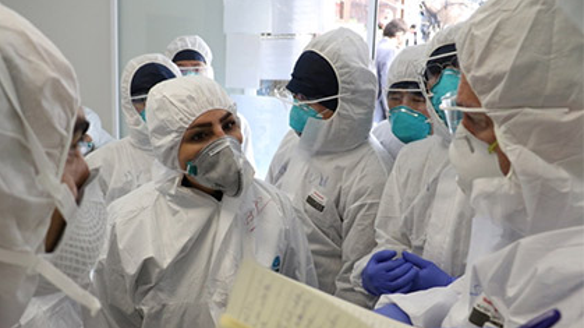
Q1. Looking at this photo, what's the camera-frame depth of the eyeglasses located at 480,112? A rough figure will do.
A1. approximately 101 cm

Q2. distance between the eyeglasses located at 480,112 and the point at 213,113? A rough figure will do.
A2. approximately 54 cm

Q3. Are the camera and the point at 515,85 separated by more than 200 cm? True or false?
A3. false

